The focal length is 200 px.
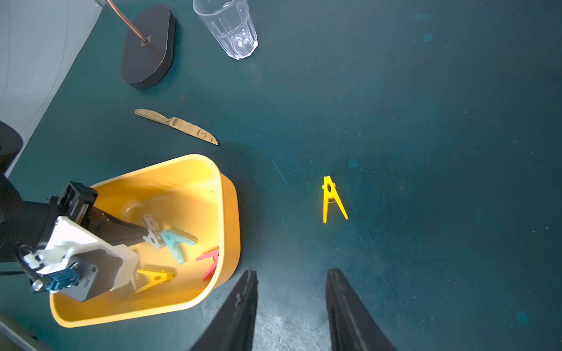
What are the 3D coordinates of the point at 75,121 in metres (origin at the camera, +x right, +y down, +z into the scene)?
(-0.483, -0.110, 0.456)

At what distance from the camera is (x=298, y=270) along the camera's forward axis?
24.6cm

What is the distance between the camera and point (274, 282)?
9.76 inches

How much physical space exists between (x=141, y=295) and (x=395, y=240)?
34.5 cm

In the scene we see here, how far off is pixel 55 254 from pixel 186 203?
0.143 meters

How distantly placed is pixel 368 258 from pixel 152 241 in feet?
0.997

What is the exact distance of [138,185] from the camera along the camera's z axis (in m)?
0.302

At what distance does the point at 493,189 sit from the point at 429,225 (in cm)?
8.1

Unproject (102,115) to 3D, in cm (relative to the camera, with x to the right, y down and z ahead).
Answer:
(-40.6, -12.1, 44.1)

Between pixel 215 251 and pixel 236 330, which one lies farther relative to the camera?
pixel 215 251

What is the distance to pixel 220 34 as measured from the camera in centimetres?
35.1

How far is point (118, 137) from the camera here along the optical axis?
1.330 ft

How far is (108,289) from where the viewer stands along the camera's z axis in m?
0.196

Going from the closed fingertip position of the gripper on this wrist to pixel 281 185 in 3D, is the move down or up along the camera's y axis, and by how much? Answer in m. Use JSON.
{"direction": "up", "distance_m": 0.035}

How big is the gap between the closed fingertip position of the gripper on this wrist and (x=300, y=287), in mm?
166

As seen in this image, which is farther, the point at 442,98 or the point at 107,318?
the point at 442,98

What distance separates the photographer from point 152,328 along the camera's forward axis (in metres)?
0.267

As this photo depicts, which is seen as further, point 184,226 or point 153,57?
point 153,57

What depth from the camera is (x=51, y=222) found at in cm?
20.6

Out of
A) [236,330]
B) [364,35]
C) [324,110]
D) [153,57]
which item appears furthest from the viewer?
[153,57]

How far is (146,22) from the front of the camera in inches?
19.15

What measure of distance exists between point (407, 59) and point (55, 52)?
82.4 cm

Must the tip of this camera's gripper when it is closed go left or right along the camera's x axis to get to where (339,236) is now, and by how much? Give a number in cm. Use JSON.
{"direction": "right", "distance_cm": 6.6}

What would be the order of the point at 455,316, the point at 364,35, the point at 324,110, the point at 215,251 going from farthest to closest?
1. the point at 364,35
2. the point at 324,110
3. the point at 215,251
4. the point at 455,316

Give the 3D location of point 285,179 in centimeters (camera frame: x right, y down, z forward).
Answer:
(0.4, 0.9, 28.7)

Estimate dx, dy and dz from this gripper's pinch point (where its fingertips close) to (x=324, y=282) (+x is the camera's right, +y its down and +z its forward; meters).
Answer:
(0.044, 0.072, 0.141)

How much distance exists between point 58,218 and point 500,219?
0.474 metres
